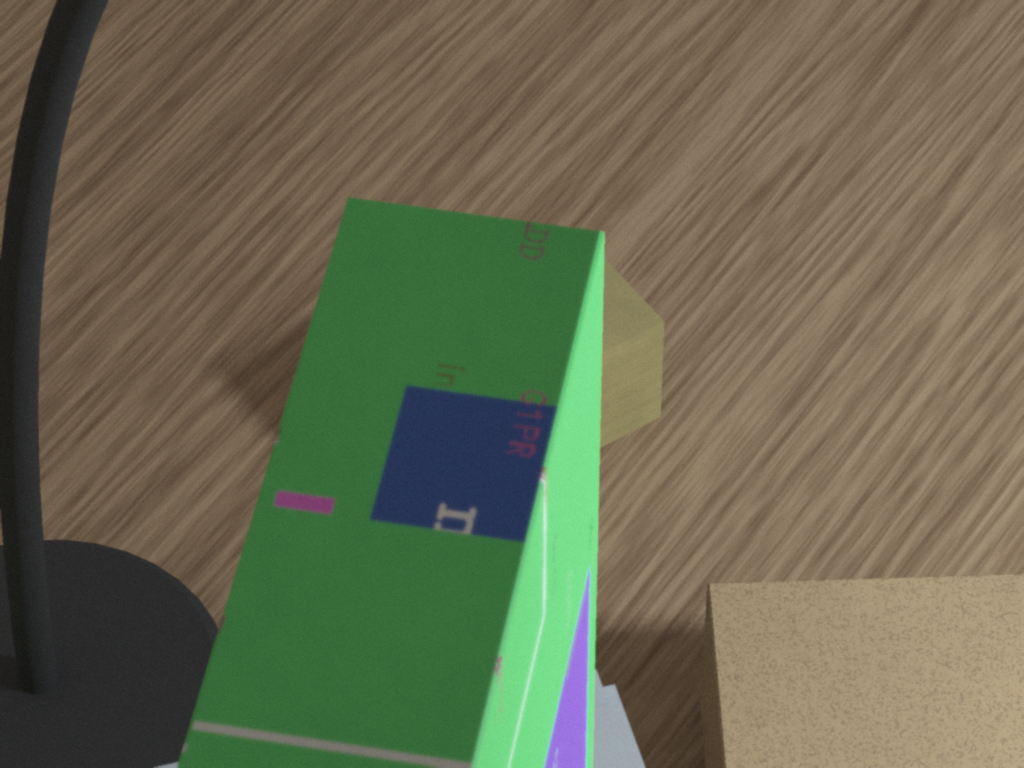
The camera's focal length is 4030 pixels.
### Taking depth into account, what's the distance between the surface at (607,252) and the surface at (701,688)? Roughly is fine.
approximately 0.2 m

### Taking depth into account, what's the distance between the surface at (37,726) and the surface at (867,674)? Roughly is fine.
approximately 0.3 m

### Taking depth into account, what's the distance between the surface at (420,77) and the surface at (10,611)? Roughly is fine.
approximately 0.4 m

